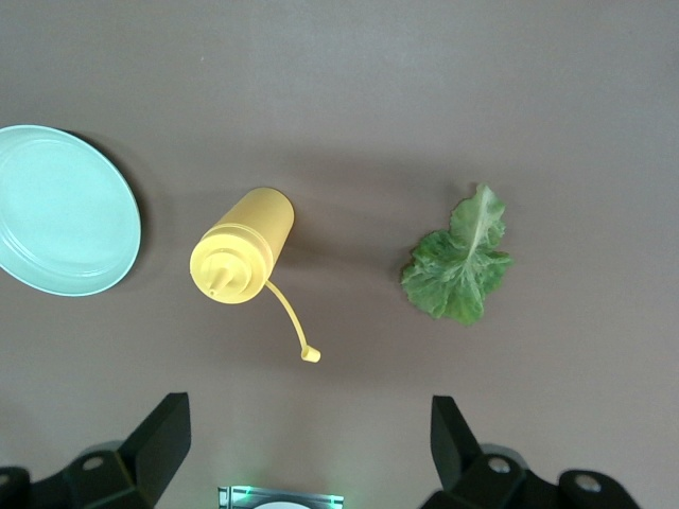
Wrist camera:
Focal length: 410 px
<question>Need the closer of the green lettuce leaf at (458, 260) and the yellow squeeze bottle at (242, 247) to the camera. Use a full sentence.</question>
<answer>Depth-wise, of the green lettuce leaf at (458, 260) and the yellow squeeze bottle at (242, 247), the nearer is the yellow squeeze bottle.</answer>
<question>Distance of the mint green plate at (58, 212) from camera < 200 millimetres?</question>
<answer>no</answer>
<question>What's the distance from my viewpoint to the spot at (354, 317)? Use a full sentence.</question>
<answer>In camera coordinates, the spot at (354, 317) has a depth of 524 millimetres.</answer>
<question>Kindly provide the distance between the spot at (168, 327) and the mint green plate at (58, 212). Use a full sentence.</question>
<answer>In the real scene, the spot at (168, 327) and the mint green plate at (58, 212) are separated by 187 millimetres, point to point.</answer>
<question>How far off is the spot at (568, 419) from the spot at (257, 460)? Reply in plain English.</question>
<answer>Straight-line distance, the spot at (257, 460) to the spot at (568, 419): 456 millimetres.</answer>
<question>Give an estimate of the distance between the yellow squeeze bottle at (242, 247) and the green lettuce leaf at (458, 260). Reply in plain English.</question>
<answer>Straight-line distance, the yellow squeeze bottle at (242, 247) to the green lettuce leaf at (458, 260): 263 millimetres.</answer>
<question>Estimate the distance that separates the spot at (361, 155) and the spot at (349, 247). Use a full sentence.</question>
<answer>The straight-line distance between the spot at (361, 155) and the spot at (349, 247) is 109 millimetres.</answer>
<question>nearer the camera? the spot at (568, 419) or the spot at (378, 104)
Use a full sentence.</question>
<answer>Of the spot at (378, 104) and the spot at (568, 419), the one nearer the lens is the spot at (378, 104).</answer>
